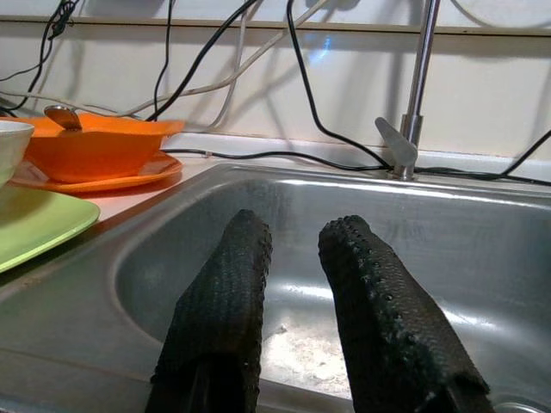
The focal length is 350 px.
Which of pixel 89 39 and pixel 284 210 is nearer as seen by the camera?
pixel 284 210

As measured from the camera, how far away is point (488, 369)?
40.9 centimetres

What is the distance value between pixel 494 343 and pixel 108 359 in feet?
1.569

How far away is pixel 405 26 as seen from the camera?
0.469 meters

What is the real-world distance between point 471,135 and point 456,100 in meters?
0.058

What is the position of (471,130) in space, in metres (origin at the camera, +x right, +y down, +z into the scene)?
(0.296, -0.109, 0.513)

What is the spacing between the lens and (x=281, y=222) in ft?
1.552

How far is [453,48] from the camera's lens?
0.483m

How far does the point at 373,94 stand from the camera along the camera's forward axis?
0.525 meters

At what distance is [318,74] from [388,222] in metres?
0.250

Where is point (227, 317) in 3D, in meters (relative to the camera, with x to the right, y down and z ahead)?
(-0.008, 0.021, 0.062)

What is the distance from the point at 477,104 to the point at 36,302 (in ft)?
1.855

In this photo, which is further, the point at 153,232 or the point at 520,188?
the point at 520,188

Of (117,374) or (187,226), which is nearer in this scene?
(117,374)

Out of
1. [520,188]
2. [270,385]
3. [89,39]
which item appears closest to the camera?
[270,385]

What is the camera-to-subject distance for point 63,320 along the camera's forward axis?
0.142 meters

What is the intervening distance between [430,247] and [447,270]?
39 mm

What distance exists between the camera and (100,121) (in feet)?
1.500

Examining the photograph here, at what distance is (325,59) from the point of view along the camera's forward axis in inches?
20.53

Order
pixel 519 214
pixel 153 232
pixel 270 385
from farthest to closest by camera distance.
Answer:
pixel 519 214, pixel 153 232, pixel 270 385

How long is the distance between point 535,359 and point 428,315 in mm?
479

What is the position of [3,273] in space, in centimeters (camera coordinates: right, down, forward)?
(-13.8, 3.6, 17.5)

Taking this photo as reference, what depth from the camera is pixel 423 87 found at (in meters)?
0.448
